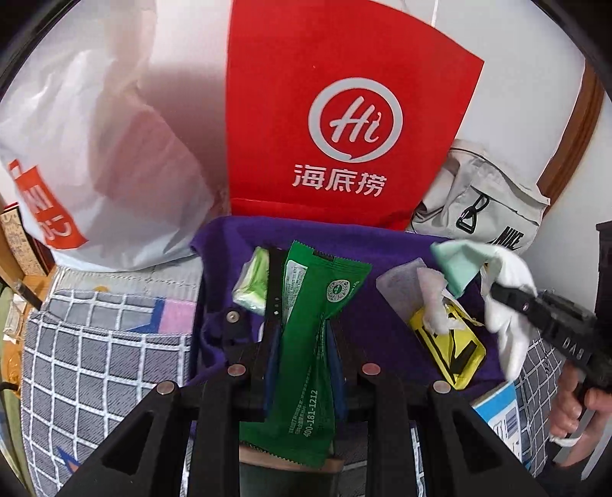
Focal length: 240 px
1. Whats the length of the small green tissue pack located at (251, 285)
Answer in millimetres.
58mm
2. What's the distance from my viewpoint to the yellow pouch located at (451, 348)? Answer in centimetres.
20.8cm
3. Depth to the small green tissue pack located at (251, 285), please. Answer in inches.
7.9in
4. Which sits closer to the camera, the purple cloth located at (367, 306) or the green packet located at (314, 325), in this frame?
the green packet
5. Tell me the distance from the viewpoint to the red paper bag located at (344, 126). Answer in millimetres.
177mm
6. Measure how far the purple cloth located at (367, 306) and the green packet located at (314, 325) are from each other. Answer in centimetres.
14.7cm
